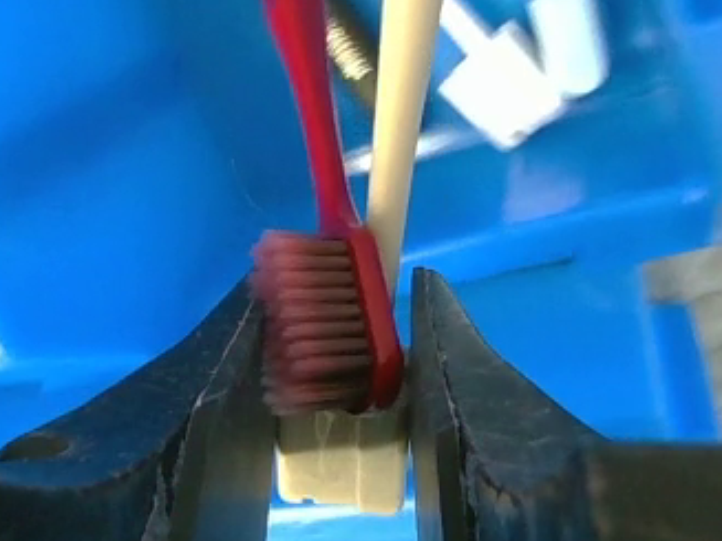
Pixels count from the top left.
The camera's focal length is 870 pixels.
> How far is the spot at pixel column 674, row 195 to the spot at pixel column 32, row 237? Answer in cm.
13.5 cm
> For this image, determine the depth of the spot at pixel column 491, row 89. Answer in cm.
22.0 cm
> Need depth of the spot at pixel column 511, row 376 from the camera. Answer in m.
0.098 m
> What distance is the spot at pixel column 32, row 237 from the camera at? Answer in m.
0.182 m
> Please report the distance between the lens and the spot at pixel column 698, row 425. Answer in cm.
19.4 cm
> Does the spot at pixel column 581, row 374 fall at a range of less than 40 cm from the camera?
yes
